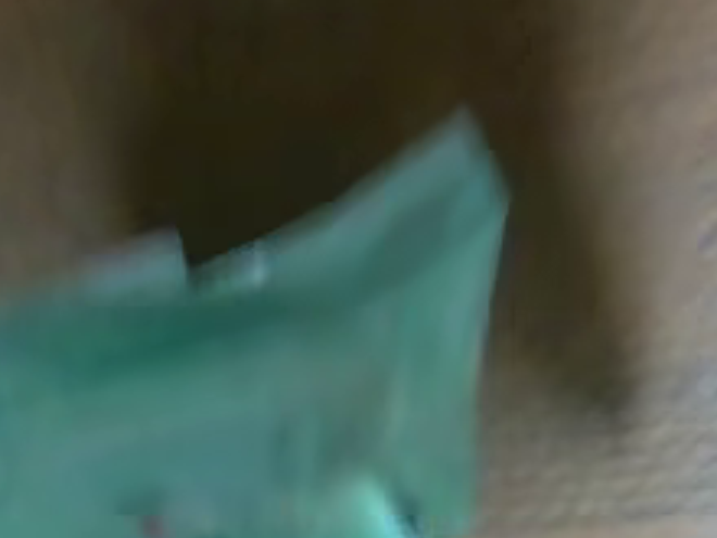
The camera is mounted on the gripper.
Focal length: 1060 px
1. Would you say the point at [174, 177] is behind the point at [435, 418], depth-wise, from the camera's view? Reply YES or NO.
YES
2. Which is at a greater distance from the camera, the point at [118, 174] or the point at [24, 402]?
the point at [118, 174]
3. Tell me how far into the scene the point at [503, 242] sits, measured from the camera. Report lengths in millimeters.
120 mm
